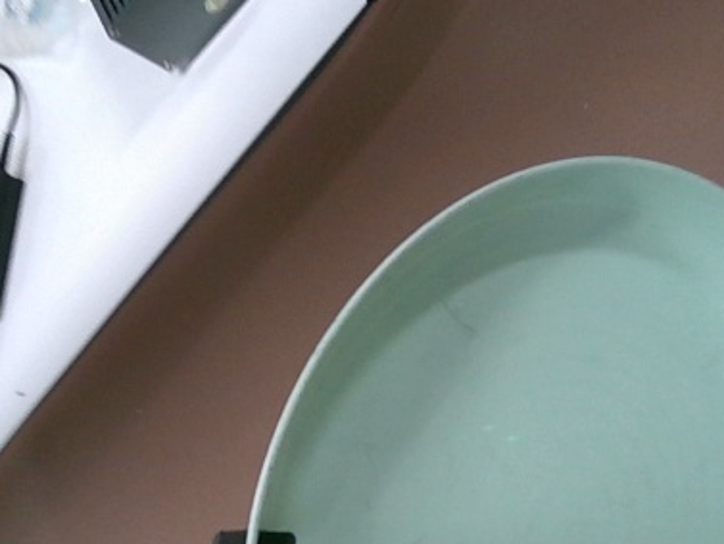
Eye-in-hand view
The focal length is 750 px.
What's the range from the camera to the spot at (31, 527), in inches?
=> It's roughly 17.3 inches from the lens.
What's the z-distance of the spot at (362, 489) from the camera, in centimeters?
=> It's roughly 16.1 centimeters from the lens.
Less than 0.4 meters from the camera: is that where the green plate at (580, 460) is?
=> yes
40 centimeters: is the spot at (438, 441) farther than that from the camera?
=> no
